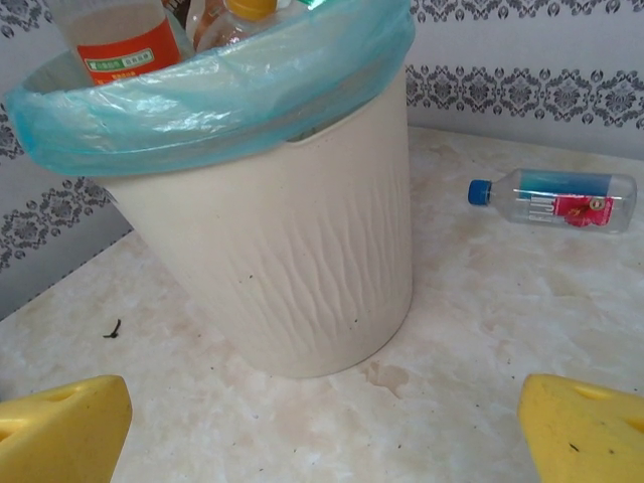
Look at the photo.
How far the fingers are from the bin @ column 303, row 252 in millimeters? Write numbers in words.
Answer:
one hundred seventy-six millimetres
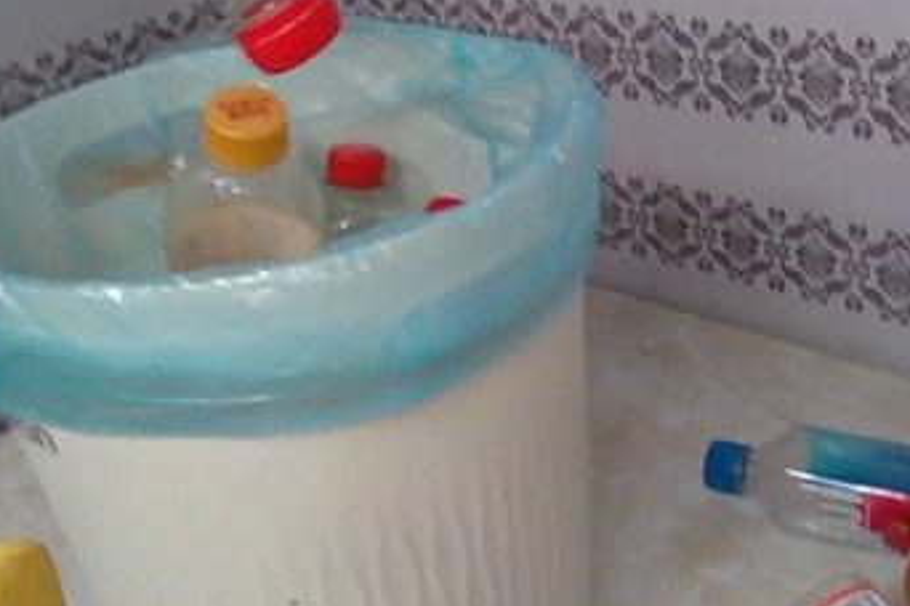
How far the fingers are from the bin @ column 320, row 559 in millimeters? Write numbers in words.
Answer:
three hundred five millimetres
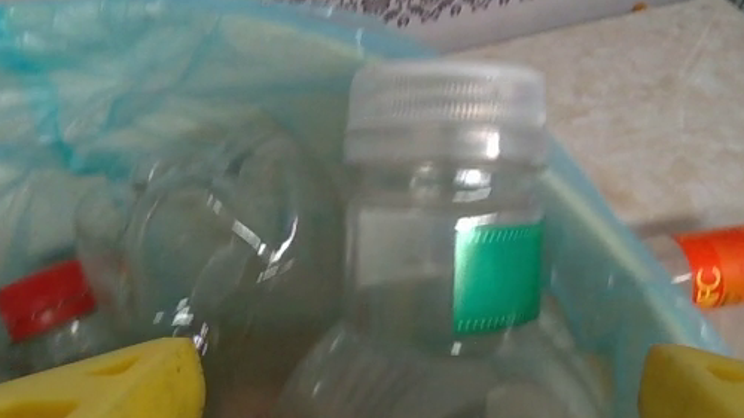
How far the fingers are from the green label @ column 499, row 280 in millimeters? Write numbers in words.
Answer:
twenty-three millimetres
